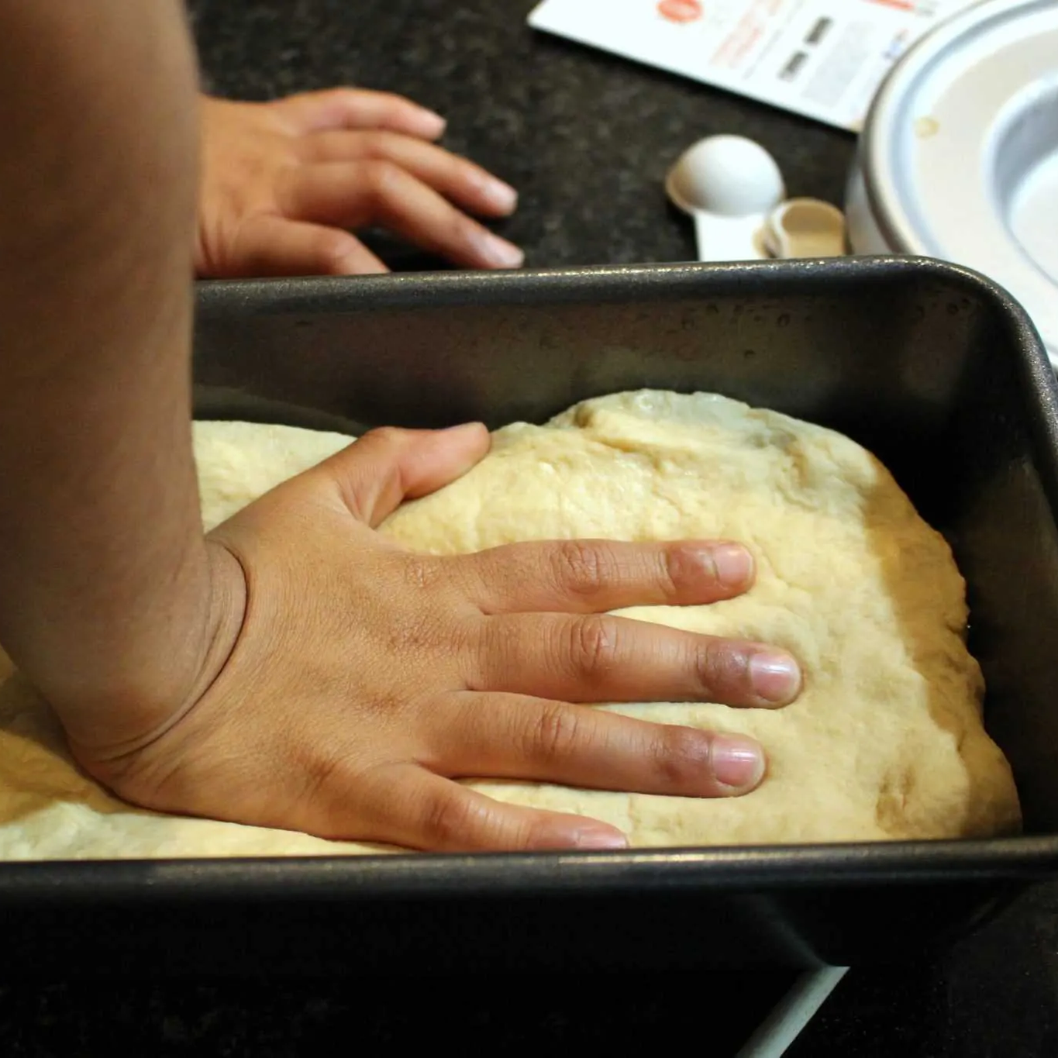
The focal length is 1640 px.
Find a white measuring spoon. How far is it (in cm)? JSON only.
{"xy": [726, 194], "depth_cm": 48.5}
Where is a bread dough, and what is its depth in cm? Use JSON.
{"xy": [528, 486], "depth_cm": 39.9}
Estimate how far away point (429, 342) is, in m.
0.40
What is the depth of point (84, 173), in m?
0.23
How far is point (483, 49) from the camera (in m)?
0.56
